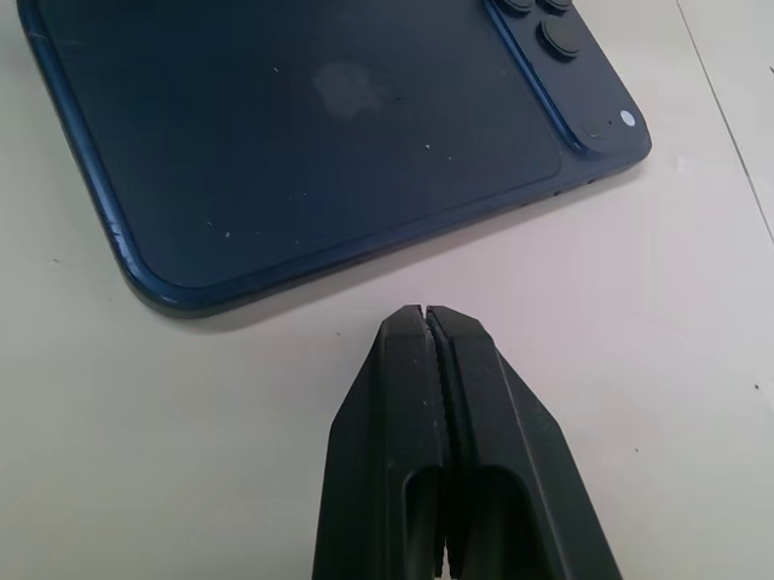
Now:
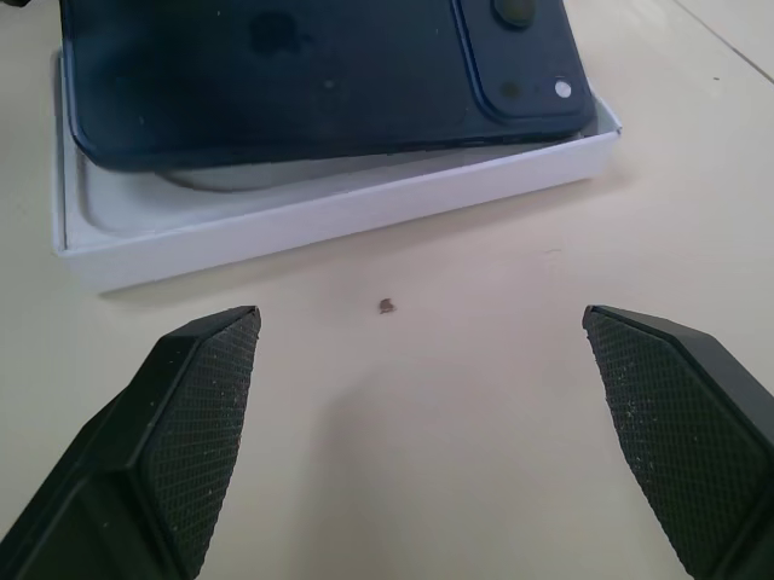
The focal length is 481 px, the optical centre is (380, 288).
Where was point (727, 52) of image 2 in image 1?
out of view
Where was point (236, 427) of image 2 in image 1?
on the gripper
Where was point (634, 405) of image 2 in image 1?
on the gripper
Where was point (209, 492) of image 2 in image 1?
on the gripper
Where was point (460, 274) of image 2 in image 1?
out of view
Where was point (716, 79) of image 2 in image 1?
out of view
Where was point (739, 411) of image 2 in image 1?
on the gripper
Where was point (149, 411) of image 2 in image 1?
on the gripper
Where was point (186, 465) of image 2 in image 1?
on the gripper
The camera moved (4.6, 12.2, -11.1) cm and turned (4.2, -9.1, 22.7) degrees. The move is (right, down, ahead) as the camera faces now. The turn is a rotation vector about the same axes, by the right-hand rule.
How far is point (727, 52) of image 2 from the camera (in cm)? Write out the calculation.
In image 1: out of view, so can't triangulate
Depth: about 24.6 cm
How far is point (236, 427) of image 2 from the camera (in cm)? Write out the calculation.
In image 1: it moves with the camera, so can't triangulate
Depth: about 8.5 cm
